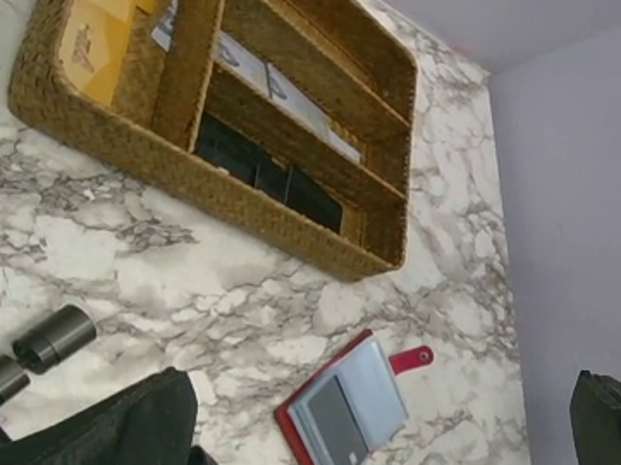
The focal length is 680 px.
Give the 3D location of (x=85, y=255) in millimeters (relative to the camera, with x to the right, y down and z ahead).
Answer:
(-150, 17, 483)

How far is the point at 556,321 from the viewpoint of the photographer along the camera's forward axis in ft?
3.037

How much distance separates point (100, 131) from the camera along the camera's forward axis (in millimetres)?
466

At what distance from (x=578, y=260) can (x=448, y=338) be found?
26.0 centimetres

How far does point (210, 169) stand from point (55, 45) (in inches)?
4.75

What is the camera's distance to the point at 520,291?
0.970 m

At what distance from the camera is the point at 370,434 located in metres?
0.634

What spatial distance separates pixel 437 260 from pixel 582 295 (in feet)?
0.818

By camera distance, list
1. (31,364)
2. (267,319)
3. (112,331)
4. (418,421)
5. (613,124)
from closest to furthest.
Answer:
1. (31,364)
2. (112,331)
3. (267,319)
4. (418,421)
5. (613,124)

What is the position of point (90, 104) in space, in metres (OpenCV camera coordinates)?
(-0.131, -0.076, 0.441)

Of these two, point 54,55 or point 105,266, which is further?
point 105,266

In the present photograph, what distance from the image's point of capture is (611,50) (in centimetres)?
92.8

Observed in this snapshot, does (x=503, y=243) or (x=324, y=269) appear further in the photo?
(x=503, y=243)

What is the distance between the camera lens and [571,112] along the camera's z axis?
957mm

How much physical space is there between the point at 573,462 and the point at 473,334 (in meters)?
0.249

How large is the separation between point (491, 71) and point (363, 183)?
0.485 metres

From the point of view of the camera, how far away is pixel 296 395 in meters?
0.589

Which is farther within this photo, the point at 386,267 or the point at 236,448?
the point at 386,267

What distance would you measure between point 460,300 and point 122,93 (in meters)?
0.483

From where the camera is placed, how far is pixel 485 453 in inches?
31.77

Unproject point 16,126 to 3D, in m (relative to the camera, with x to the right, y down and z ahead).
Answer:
(-0.185, -0.066, 0.470)

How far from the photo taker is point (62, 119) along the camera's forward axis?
461mm

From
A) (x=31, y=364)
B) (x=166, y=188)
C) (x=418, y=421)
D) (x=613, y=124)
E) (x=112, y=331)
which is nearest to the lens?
(x=31, y=364)
